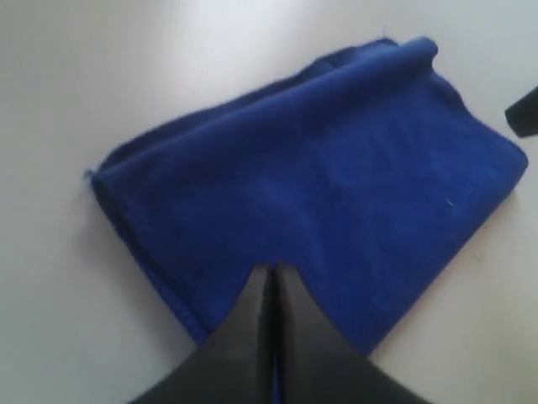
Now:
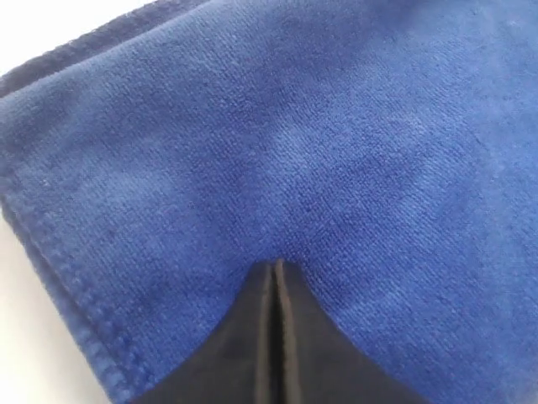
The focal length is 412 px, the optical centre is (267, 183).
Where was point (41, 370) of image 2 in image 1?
[117, 340]
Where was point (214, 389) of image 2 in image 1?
on the gripper
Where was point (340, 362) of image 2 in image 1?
on the gripper
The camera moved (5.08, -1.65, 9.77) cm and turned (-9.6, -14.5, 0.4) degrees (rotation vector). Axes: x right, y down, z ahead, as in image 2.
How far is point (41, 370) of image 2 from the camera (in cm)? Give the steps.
In image 1: (117, 340)
Lens distortion: small
Without the rotation = (117, 340) rotated by (9.6, 14.5, -0.4) degrees = (232, 259)
Shift in x = 232 - 41 = 191 px
Pixels from centre = 232 - 267 = -35 px
Depth = (focal length * move right - pixels from centre * move ahead) / shift = (412 * 5.08 - (-35) * 9.77) / 191 = (2092.96 - (-341.95)) / 191 = 2434.91 / 191 = 12.7 cm
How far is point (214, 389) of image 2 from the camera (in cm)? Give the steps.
In image 1: it moves with the camera, so can't triangulate
Depth: about 6.2 cm
